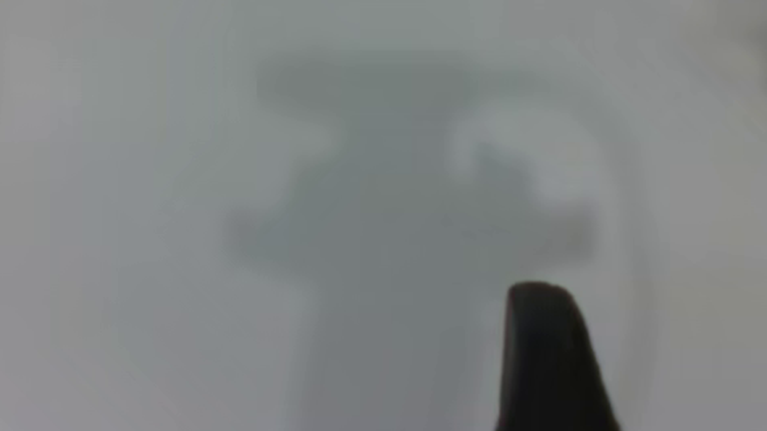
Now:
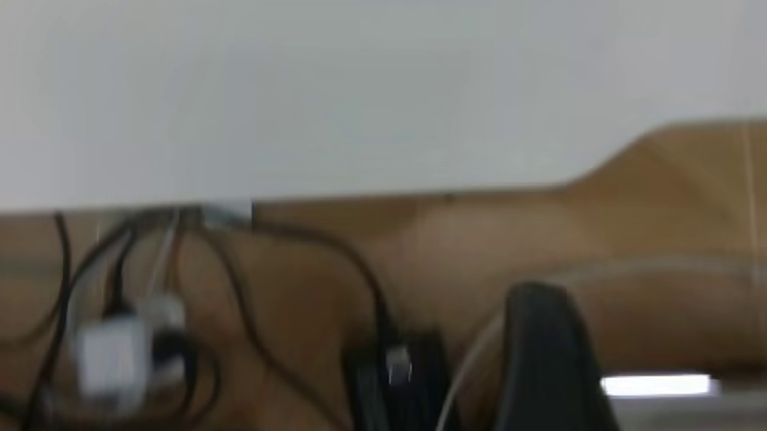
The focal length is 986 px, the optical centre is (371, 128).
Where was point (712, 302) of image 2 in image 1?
out of view
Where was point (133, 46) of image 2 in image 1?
[245, 392]
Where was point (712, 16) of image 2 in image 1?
out of view
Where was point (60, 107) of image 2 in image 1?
out of view
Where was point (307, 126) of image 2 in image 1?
out of view
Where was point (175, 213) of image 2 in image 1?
out of view
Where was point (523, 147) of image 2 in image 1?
out of view
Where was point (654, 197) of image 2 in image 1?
out of view
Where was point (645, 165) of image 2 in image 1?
out of view
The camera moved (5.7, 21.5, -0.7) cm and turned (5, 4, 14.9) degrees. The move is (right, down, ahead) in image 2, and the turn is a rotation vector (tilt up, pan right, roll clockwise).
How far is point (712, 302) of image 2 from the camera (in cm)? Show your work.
In image 1: out of view, so can't triangulate
Estimated depth ≈ 44.1 cm
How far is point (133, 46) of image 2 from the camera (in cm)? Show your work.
In image 1: (245, 392)
Lens distortion: small
Corrected for the turn = (245, 392) rotated by (-5, -4, -14.9) degrees = (257, 523)
Shift in y = 523 − 46 = 477 px
Pixels from centre = 523 − 128 = 395 px
Depth = (focal length × move down − pixels from centre × move ahead) ÷ shift = (986 × 21.5 − 395 × (-0.7)) ÷ 477 = (21199 − (-276.5)) ÷ 477 = 21475.5 ÷ 477 = 45.0 cm
